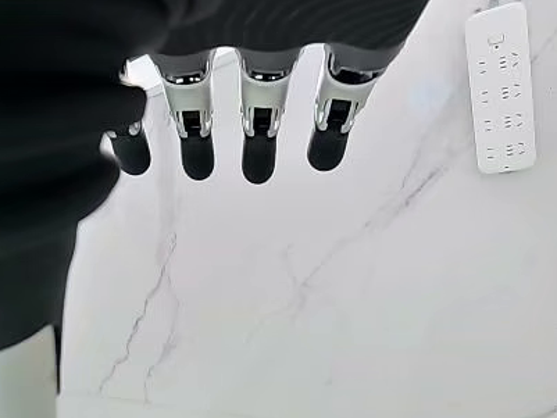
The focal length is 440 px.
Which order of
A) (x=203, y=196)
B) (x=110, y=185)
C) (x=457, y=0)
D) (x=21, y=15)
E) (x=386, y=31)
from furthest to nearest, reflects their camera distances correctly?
(x=203, y=196) → (x=457, y=0) → (x=386, y=31) → (x=110, y=185) → (x=21, y=15)

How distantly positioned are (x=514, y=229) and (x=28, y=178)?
0.810 metres

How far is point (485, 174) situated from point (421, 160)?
0.096 metres

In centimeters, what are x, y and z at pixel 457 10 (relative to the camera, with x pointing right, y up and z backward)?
(25.5, 28.5, -69.1)

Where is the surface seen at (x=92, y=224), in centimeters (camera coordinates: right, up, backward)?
(-55.5, -4.6, -124.8)

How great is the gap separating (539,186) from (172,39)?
0.760m

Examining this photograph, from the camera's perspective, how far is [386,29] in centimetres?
9.3

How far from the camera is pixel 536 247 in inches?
29.64

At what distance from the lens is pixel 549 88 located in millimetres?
674

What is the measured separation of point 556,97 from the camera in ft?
2.234

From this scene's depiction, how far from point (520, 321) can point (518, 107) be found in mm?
360

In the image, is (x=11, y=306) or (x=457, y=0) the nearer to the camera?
(x=11, y=306)

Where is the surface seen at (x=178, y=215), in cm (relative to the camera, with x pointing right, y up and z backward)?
(-25.1, -1.8, -107.3)

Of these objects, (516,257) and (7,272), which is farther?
(516,257)

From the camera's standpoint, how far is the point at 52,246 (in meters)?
0.063

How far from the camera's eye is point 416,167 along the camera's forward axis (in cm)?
78.4

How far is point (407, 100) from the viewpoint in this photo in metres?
0.758

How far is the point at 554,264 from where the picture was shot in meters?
0.750

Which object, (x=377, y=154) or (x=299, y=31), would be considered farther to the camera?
(x=377, y=154)

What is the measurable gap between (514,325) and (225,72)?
0.686 m

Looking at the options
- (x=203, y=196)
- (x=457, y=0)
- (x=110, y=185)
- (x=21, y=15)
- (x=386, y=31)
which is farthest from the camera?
(x=203, y=196)

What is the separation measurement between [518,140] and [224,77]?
1.659 ft

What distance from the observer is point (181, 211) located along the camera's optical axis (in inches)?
41.82
